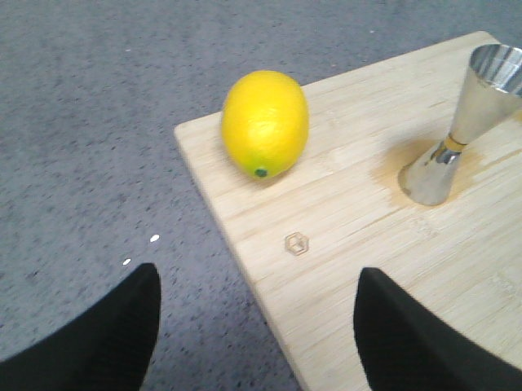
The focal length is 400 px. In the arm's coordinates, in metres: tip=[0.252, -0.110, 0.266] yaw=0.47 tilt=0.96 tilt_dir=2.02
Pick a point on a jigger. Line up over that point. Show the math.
Jigger: at (490, 98)
Spot straight below the gripper: (239, 378)
Error right in the image ≈ 0.131 m
Error up in the image ≈ 0.132 m
Image right, in the arm's axes = (cos(yaw), sin(yaw)) = (cos(0.47), sin(0.47)) = (0.892, 0.453)
Image up, in the arm's axes = (-sin(yaw), cos(yaw)) = (-0.453, 0.892)
Move = error right × image right + error up × image up = 0.131 × (0.892, 0.453) + 0.132 × (-0.453, 0.892) = (0.057, 0.177) m
Target = tip + move = (0.252, -0.110) + (0.057, 0.177) = (0.309, 0.067) m
Length of the move = √(0.057² + 0.177²) = 0.186 m
Lined up before moving (within 0.02 m)? 0.186 ≥ 0.02, so no
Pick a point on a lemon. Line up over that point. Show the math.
Lemon: at (265, 109)
Spot straight below the gripper: (239, 378)
Error right in the image ≈ 0.007 m
Error up in the image ≈ 0.150 m
Image right, in the arm's axes = (cos(yaw), sin(yaw)) = (cos(0.47), sin(0.47)) = (0.892, 0.453)
Image up, in the arm's axes = (-sin(yaw), cos(yaw)) = (-0.453, 0.892)
Move = error right × image right + error up × image up = 0.007 × (0.892, 0.453) + 0.150 × (-0.453, 0.892) = (-0.062, 0.137) m
Target = tip + move = (0.252, -0.110) + (-0.062, 0.137) = (0.190, 0.027) m
Length of the move = √((-0.062)² + 0.137²) = 0.150 m
Lined up before moving (within 0.02 m)? 0.150 ≥ 0.02, so no
